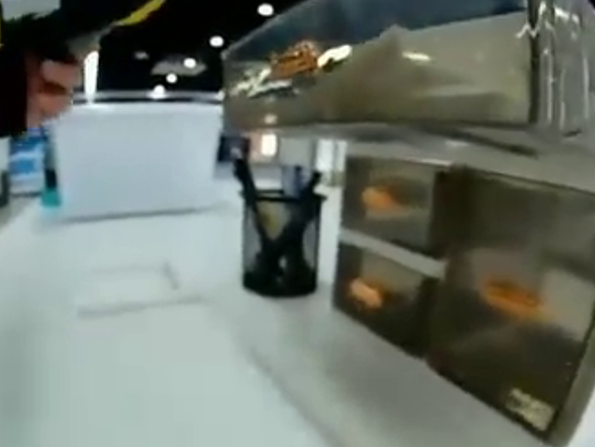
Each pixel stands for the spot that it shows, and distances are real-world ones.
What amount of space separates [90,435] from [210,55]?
5648mm

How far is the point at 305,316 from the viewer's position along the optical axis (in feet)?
1.076

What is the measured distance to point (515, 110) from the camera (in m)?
0.082

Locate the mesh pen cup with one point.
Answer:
[281,241]

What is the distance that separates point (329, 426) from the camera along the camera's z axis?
183 mm

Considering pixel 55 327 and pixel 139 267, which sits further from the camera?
pixel 139 267

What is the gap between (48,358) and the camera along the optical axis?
22.0 cm

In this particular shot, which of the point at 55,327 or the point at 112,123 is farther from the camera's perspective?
the point at 112,123

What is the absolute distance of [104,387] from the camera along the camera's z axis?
19.7 cm

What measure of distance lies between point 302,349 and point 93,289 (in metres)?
0.214

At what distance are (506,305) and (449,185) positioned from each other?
7.8 cm

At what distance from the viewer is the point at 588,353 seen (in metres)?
0.140

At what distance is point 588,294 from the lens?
0.143 meters

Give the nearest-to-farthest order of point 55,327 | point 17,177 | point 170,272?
point 55,327, point 170,272, point 17,177

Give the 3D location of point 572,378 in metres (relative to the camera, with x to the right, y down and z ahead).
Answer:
(0.139, 0.070, 0.146)

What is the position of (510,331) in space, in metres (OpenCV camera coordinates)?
(0.117, 0.054, 0.182)

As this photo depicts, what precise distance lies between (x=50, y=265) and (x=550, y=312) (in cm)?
52.3

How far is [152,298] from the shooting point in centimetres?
33.1
